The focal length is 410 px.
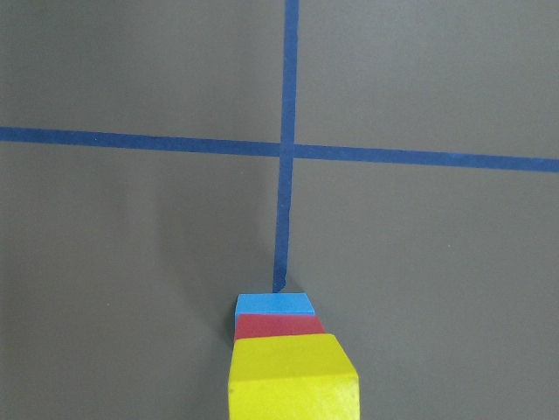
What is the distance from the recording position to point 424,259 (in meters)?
0.30

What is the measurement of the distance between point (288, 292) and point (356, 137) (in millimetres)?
125

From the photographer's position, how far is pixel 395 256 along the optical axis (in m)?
0.30

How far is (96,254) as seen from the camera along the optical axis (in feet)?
0.95

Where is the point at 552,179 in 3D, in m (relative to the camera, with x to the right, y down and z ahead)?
(0.207, -0.024, 0.307)

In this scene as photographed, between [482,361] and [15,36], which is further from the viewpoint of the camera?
[482,361]

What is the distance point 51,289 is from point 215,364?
129 mm

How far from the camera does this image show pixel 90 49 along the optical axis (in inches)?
11.22

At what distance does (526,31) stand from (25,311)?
16.56 inches

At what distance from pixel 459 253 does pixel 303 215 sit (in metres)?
0.12

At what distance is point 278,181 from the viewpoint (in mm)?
296

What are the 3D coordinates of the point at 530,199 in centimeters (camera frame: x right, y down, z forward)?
(19.0, -1.0, 30.7)

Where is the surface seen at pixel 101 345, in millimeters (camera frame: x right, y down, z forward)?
(-129, 97, 294)

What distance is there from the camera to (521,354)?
1.021ft

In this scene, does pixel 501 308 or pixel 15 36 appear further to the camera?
pixel 501 308

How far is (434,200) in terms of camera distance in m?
0.30

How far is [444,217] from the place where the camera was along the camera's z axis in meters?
0.30

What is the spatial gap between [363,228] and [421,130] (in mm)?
84

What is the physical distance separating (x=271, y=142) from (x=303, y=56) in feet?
0.22

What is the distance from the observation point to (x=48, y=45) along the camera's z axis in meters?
0.28
